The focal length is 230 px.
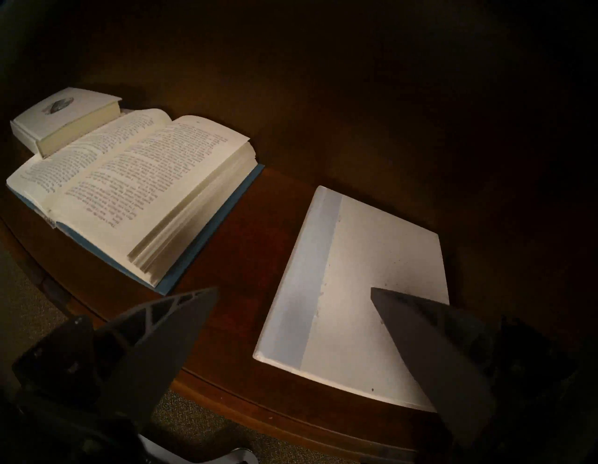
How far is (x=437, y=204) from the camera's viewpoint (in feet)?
1.00

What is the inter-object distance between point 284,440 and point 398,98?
14.19 inches

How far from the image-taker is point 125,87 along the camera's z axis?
0.34m

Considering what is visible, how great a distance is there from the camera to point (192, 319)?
8.6 centimetres

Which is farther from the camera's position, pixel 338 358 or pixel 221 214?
pixel 221 214

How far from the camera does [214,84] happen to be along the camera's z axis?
293mm

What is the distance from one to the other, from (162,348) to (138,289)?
169 mm

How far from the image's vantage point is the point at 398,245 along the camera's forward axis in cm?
29.0

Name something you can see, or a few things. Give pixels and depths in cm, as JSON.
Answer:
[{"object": "plain white book", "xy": [352, 291], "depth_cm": 23.1}]

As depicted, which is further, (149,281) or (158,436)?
(158,436)

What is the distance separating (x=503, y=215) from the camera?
243mm

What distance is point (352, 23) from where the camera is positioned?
20.0 centimetres

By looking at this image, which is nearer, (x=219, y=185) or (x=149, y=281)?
(x=149, y=281)

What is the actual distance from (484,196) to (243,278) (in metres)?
0.32

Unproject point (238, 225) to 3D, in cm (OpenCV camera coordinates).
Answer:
(-6.9, -0.6, 27.6)

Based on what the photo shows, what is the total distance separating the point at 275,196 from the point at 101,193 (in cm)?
20.4

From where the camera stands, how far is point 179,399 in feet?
2.28

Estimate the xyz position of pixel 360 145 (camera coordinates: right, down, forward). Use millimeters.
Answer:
(85, -111, 289)
